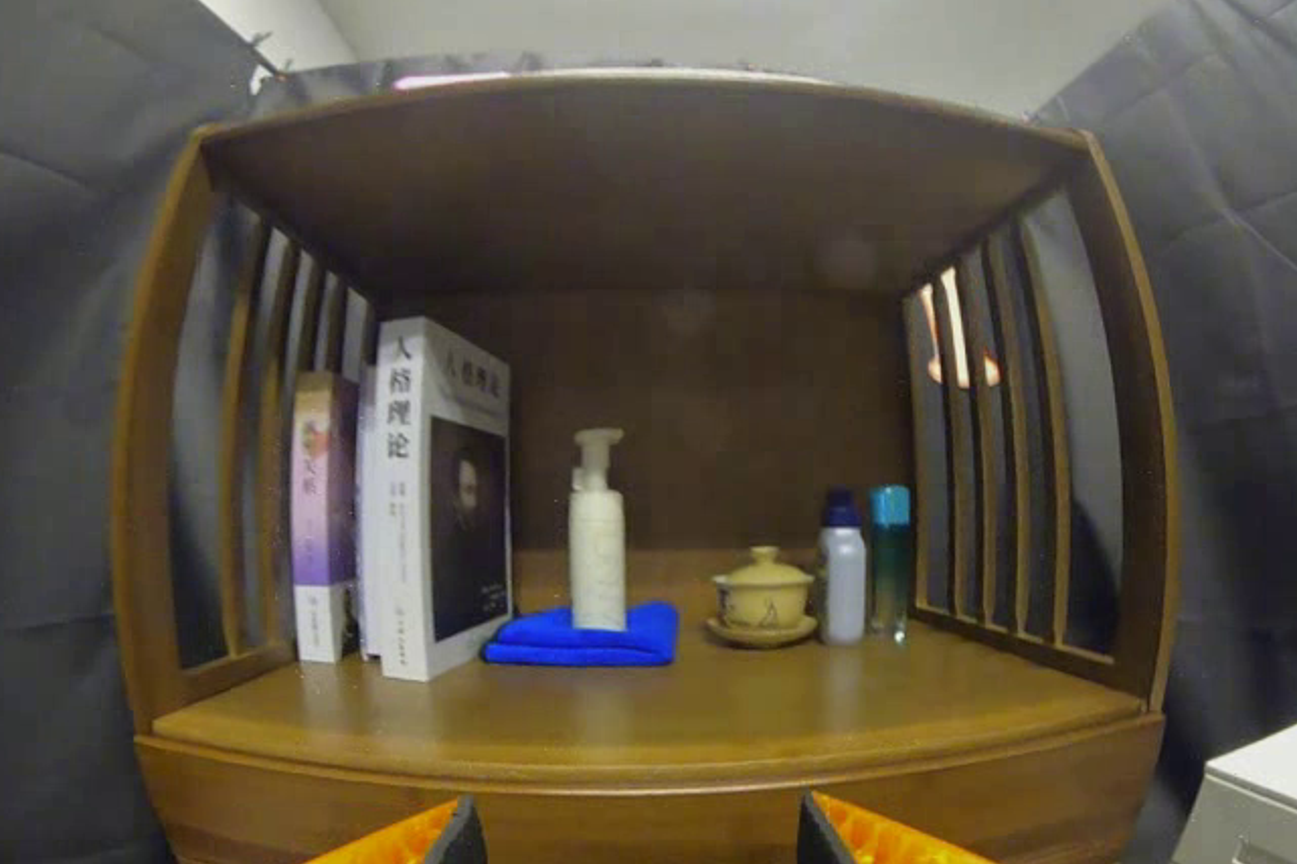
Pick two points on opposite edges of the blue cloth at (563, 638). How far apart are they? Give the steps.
True size ≈ 14.9 cm
Opposite edges: (490, 642), (675, 632)
Size in pixels = √((675 - 490)² + (642 - 632)²) = 185 px
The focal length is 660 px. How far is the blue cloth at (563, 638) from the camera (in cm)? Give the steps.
Depth = focal length × true size / size in pixels = 660 × 14.9 / 185 = 53.2 cm
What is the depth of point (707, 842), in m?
0.261
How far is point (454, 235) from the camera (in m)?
0.484
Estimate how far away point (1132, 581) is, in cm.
30.6
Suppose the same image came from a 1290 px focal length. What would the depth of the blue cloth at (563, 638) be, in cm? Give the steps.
Depth = focal length × true size / size in pixels = 1290 × 14.9 / 185 = 103.9 cm
